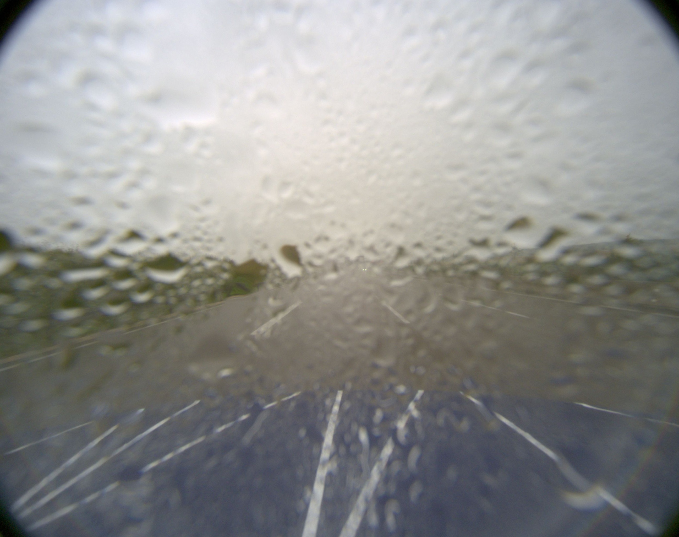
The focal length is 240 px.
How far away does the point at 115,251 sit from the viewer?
1505 centimetres

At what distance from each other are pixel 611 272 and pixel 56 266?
23950 mm

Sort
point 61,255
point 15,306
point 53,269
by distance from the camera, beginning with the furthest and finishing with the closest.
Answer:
1. point 61,255
2. point 53,269
3. point 15,306

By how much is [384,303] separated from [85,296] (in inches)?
524

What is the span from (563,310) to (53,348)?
589 inches

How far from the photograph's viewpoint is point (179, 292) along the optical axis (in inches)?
615

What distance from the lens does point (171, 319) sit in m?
8.88

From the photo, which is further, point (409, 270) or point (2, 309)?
point (409, 270)

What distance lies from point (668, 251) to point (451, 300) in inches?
271

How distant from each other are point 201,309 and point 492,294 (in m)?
14.9

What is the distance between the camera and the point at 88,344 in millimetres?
6047

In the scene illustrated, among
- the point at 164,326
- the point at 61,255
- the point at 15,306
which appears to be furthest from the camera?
the point at 61,255

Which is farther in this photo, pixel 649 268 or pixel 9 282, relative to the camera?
pixel 9 282

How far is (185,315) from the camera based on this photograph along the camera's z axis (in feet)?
31.6

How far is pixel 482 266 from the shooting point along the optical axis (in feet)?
61.0

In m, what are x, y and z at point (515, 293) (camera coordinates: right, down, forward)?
(9.67, 1.25, 13.17)

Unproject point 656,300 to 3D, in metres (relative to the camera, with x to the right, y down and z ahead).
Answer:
(10.21, 0.95, 7.71)

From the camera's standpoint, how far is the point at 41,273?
10214mm

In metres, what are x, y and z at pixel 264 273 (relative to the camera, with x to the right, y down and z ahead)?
(-10.87, 0.40, 34.01)

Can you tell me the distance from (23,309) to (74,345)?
4888mm

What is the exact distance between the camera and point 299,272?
55464 mm

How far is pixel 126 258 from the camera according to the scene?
50.9ft

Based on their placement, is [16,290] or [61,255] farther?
[61,255]
